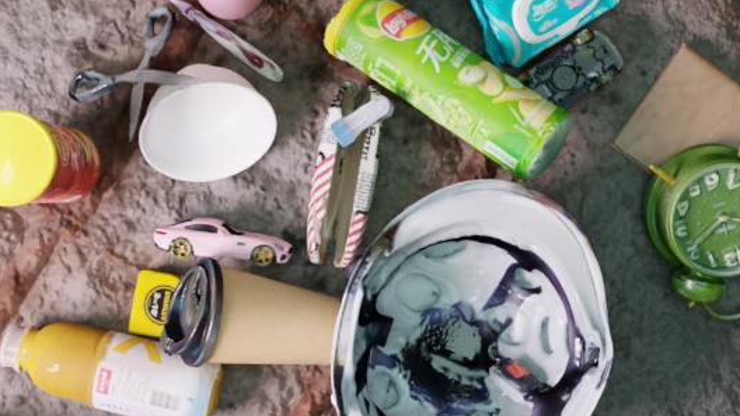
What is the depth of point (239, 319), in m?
1.050
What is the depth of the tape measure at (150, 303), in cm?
113.8
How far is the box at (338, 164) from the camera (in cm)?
112.9
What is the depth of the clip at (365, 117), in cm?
109.2
